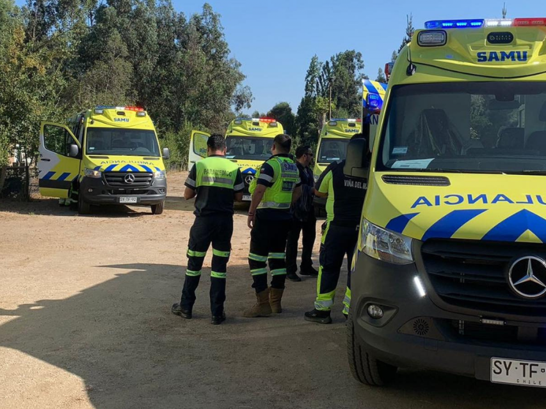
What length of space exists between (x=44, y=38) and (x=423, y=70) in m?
40.8

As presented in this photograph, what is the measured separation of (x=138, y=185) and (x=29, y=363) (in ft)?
36.0

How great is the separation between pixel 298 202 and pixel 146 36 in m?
39.3

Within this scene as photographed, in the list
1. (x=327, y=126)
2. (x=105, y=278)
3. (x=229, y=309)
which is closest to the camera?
(x=229, y=309)

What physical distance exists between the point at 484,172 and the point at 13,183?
16260 mm

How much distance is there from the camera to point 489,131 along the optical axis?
4825 mm

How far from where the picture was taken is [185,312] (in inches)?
263

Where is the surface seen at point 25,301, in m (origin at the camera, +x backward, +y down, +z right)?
(-7.30, 1.07, -2.72)

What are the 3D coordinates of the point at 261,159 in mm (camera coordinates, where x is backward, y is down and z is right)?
(-17576, -1206, -307)

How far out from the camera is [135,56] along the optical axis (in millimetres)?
45406

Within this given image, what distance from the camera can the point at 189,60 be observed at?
45376 millimetres

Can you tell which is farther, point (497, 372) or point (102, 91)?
point (102, 91)

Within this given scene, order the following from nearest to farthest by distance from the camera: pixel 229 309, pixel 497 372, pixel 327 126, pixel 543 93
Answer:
1. pixel 497 372
2. pixel 543 93
3. pixel 229 309
4. pixel 327 126

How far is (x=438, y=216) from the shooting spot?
383cm

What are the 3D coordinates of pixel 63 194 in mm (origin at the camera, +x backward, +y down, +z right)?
(-16573, -248, -5234)

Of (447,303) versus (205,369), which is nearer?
(447,303)

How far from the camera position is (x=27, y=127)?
730 inches

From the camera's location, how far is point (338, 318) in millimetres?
6762

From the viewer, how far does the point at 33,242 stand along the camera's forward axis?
38.4 feet

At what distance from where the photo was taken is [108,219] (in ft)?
51.2

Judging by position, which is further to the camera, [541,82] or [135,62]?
[135,62]

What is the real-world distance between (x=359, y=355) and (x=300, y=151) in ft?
14.4

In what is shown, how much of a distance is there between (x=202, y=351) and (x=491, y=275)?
281 centimetres
